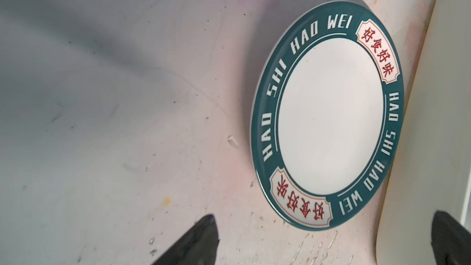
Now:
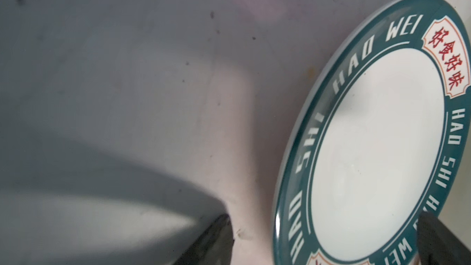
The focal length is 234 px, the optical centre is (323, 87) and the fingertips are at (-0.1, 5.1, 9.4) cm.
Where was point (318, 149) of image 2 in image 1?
[283, 88]
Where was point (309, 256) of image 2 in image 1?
[276, 168]
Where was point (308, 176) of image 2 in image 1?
[275, 104]
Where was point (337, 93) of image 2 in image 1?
[295, 54]
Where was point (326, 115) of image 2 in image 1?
[288, 66]
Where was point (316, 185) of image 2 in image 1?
[282, 116]
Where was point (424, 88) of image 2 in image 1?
[362, 72]
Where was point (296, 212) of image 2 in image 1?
[266, 126]
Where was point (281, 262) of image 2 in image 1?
[256, 153]
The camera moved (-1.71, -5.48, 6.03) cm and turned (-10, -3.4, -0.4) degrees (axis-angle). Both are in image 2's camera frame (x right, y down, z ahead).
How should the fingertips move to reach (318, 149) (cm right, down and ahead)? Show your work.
Same point in image 1: (283, 88)
Lens distortion: small
Corrected for the turn = (283, 88) rotated by (10, 3.4, 0.4) degrees = (297, 47)
Parallax in y = 47 - 149 = -102 px
Pixels from centre = 47 - 87 = -40 px
Depth = (focal length × move down - pixels from centre × move ahead) / parallax = (234 × (-5.48) - (-40) × 6.03) / (-102) = (-1282.32 - (-241.2)) / (-102) = -1041.12 / (-102) = 10.2 cm
Right of the camera ≈ -0.2 cm
Down from the camera ≈ 2.5 cm
Offset = (right, down, depth) - fingertips = (-0.2, 2.5, 10.2) - (-0.1, 5.1, 9.4) = (-0.1, -2.6, 0.8) cm
Between the fingers? no
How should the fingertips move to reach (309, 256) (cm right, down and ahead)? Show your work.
Same point in image 1: (276, 168)
Lens distortion: small
Corrected for the turn = (276, 168) rotated by (10, 3.4, 0.4) degrees = (292, 124)
Parallax in y = 124 - 256 = -132 px
Pixels from centre = 124 - 87 = 37 px
Depth = (focal length × move down - pixels from centre × move ahead) / parallax = (234 × (-5.48) - 37 × 6.03) / (-132) = (-1282.32 - 223.11) / (-132) = -1505.43 / (-132) = 11.4 cm
Right of the camera ≈ -0.7 cm
Down from the camera ≈ 7.6 cm
Offset = (right, down, depth) - fingertips = (-0.7, 7.6, 11.4) - (-0.1, 5.1, 9.4) = (-0.6, 2.5, 2.0) cm
Between the fingers? no
